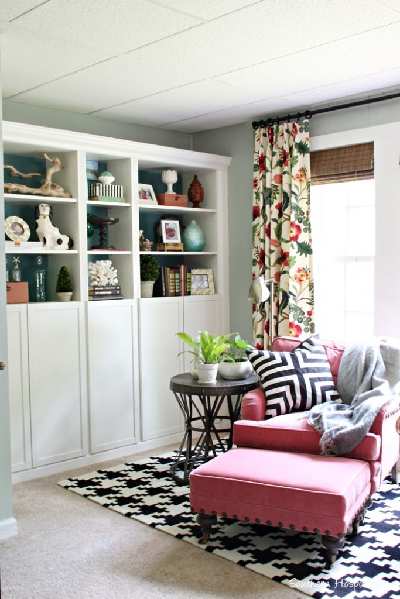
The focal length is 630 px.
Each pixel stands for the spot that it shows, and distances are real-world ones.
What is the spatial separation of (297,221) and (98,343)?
1662mm

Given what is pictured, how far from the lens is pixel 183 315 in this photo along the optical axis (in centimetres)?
492

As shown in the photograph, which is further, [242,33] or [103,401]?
[103,401]

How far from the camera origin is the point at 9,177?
432 cm

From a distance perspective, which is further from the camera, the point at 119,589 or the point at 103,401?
the point at 103,401

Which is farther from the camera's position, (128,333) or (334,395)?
(128,333)

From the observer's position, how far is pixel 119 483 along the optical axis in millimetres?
3916

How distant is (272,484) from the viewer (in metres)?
2.77

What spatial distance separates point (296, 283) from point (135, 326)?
1.21 m

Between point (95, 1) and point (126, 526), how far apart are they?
98.5 inches

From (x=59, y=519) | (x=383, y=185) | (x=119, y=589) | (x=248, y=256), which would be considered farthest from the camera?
(x=248, y=256)

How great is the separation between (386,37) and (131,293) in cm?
238

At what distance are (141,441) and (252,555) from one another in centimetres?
191

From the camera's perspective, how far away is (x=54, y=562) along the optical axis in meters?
2.89

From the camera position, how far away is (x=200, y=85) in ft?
12.8

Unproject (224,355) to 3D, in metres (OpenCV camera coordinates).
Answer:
(0.16, 0.37, 4.24)

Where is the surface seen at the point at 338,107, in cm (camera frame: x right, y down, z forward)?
(96, -133, 437)

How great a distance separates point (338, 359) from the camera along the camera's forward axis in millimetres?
3879

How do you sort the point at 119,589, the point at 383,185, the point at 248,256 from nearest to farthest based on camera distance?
1. the point at 119,589
2. the point at 383,185
3. the point at 248,256

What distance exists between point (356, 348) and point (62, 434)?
2.01 m

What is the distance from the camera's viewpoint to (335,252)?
182 inches

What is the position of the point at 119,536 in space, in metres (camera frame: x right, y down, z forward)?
(-0.40, 1.18, 3.16)

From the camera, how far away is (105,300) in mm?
4418
